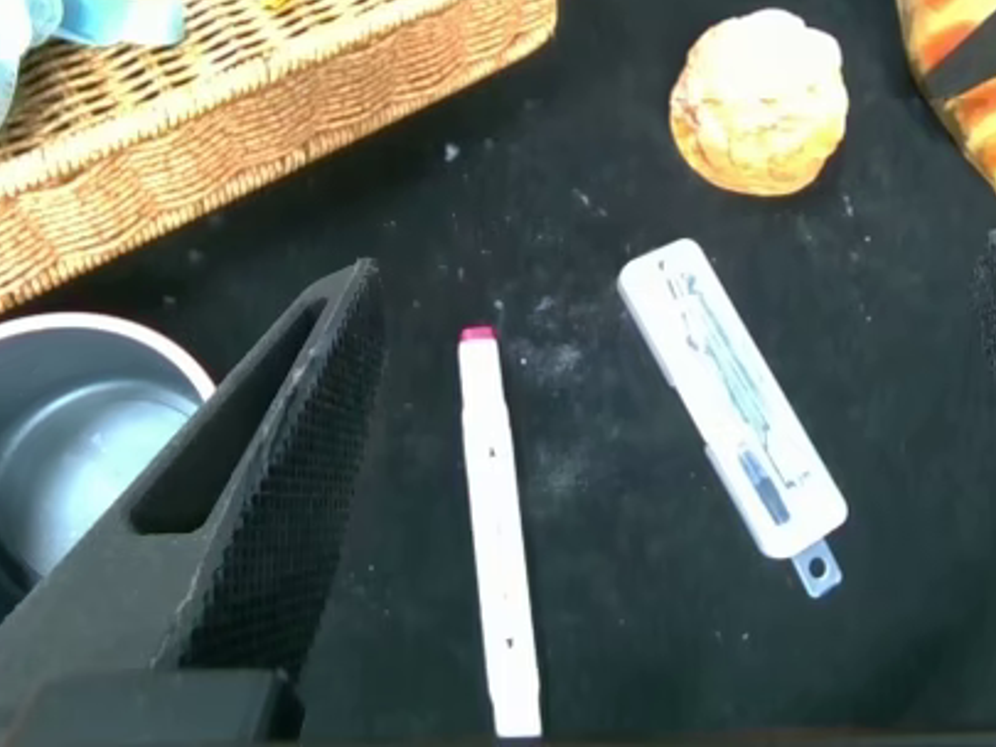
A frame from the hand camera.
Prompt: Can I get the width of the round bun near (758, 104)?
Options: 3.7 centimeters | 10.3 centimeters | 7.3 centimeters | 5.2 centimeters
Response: 7.3 centimeters

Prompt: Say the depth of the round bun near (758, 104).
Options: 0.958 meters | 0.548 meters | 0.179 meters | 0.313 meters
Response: 0.313 meters

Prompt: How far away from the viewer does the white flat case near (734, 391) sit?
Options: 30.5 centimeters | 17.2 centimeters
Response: 30.5 centimeters

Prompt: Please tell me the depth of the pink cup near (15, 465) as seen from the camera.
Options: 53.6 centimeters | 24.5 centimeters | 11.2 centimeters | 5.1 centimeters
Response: 24.5 centimeters

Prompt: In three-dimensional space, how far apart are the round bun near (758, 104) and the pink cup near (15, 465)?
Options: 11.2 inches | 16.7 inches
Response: 11.2 inches

